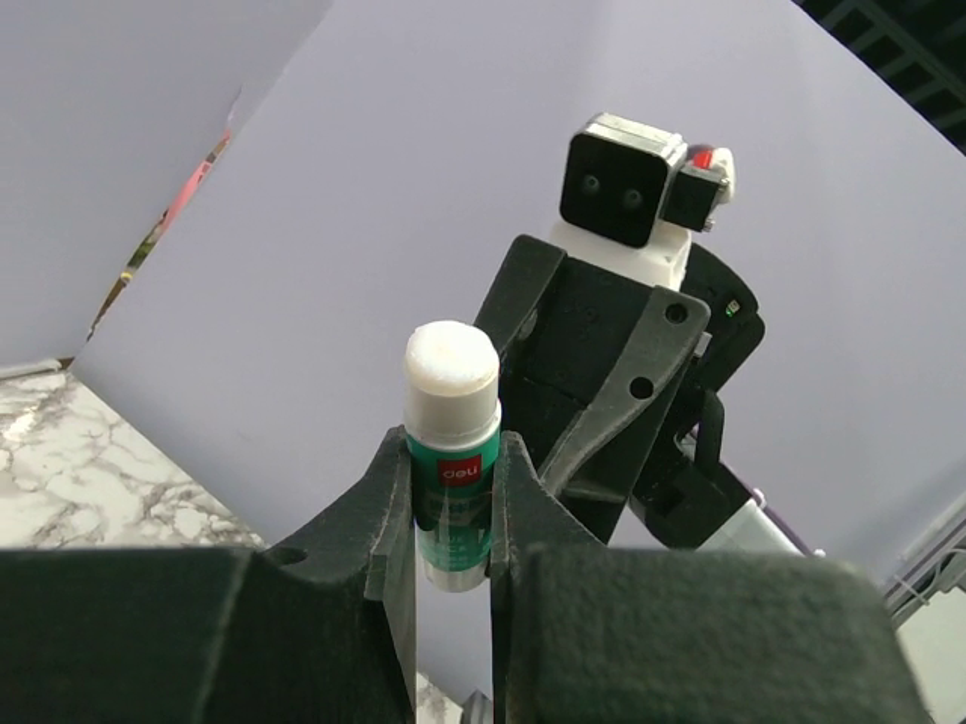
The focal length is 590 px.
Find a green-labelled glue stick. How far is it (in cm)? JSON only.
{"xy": [450, 415], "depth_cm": 10.9}
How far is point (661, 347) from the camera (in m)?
0.21
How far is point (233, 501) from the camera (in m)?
0.82
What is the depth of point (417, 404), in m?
0.11
